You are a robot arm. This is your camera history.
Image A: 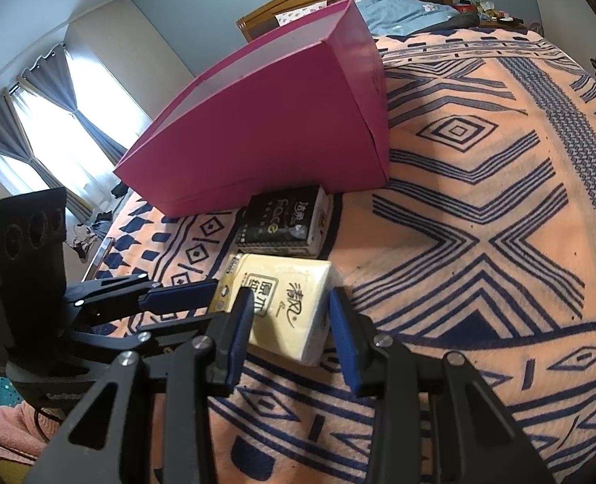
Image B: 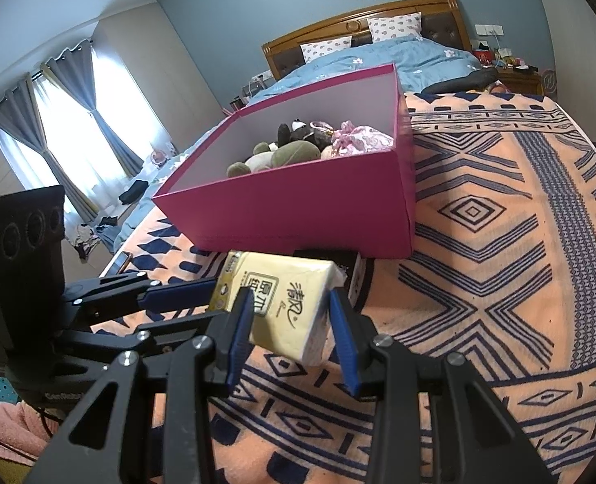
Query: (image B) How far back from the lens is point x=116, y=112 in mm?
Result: 1801 millimeters
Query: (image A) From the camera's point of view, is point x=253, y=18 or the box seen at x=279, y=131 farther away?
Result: point x=253, y=18
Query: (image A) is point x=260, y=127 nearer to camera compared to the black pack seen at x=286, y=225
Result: yes
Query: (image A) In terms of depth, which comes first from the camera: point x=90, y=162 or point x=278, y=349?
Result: point x=278, y=349
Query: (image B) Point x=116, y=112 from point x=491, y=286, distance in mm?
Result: 2908 millimeters
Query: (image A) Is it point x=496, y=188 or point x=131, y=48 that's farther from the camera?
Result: point x=131, y=48
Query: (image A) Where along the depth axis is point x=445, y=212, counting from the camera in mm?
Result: 132 millimeters
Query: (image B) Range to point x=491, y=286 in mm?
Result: 150 millimeters
